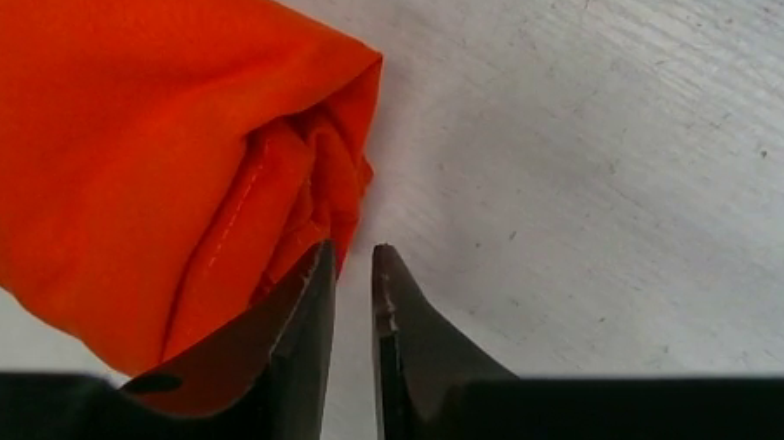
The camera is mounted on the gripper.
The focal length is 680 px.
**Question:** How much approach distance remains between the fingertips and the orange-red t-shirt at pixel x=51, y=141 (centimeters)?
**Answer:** The orange-red t-shirt at pixel x=51, y=141 is 3.4 centimeters ahead.

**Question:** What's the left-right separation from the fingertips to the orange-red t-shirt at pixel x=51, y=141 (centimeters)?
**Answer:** Estimate: 7.7 centimeters left.

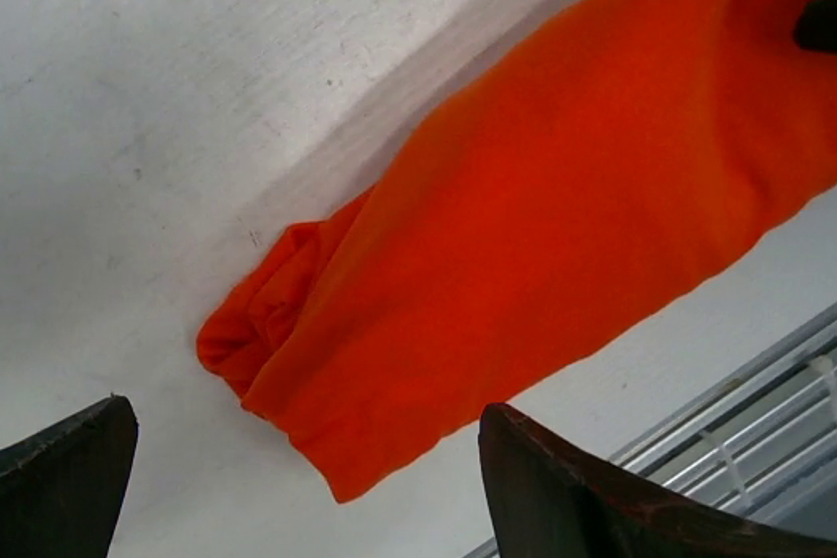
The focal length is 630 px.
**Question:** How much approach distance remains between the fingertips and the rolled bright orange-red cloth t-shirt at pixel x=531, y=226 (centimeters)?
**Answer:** The rolled bright orange-red cloth t-shirt at pixel x=531, y=226 is 5.8 centimeters ahead.

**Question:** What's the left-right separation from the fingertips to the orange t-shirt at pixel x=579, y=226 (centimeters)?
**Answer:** Estimate: 7.8 centimeters right.

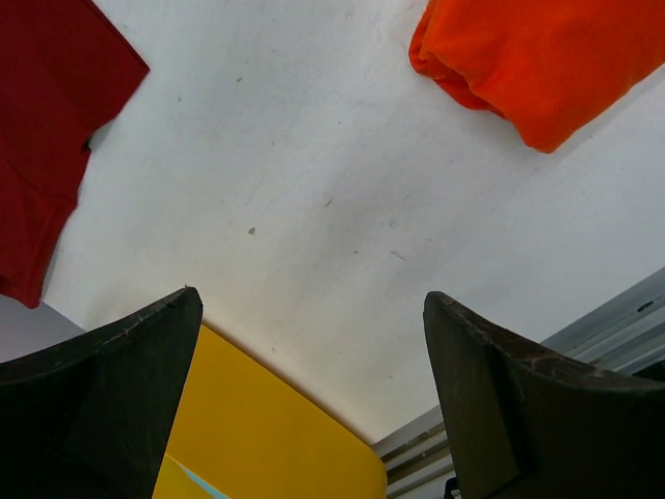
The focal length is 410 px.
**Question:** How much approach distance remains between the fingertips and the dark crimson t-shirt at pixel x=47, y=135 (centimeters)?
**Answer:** The dark crimson t-shirt at pixel x=47, y=135 is 18.0 centimeters ahead.

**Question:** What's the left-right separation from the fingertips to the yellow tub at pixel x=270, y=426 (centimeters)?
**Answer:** Estimate: 3.9 centimeters left.

